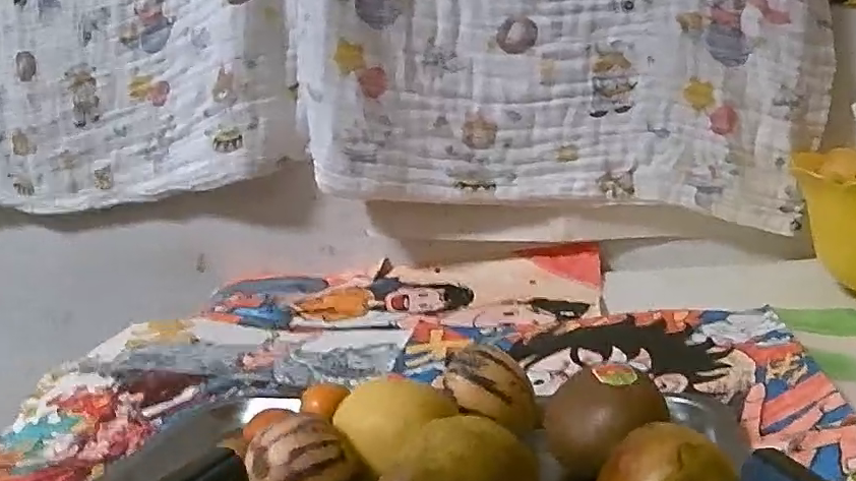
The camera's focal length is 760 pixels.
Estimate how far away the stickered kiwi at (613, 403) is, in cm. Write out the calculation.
True size ≈ 5.4 cm
Edge pixels: (551, 451), (648, 377)
Apparent size = √((648 - 551)² + (451 - 377)²) = 122 px
Depth = focal length · true size / apparent size = 760 · 5.4 / 122 = 33.6 cm
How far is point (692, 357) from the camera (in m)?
0.466
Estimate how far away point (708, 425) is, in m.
0.356
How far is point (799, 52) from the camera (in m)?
0.584
